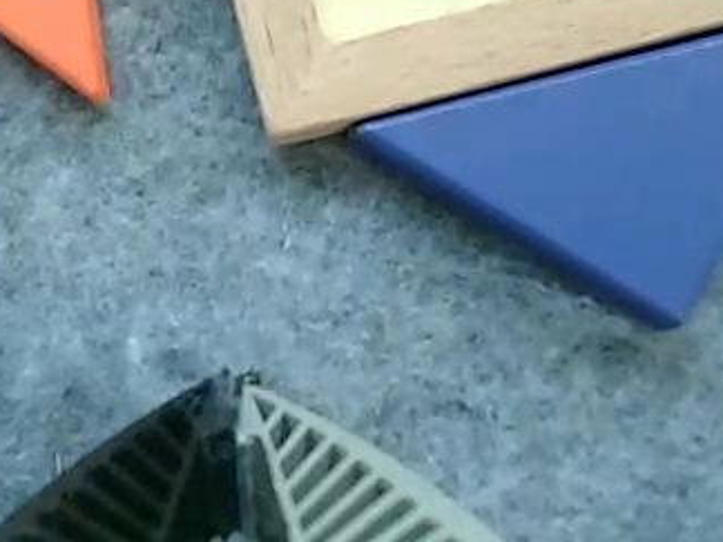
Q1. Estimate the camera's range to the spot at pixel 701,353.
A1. Roughly 13.5 centimetres

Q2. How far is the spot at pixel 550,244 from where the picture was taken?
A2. Roughly 12.5 centimetres

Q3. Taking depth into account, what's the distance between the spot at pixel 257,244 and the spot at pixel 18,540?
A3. Roughly 5.1 centimetres

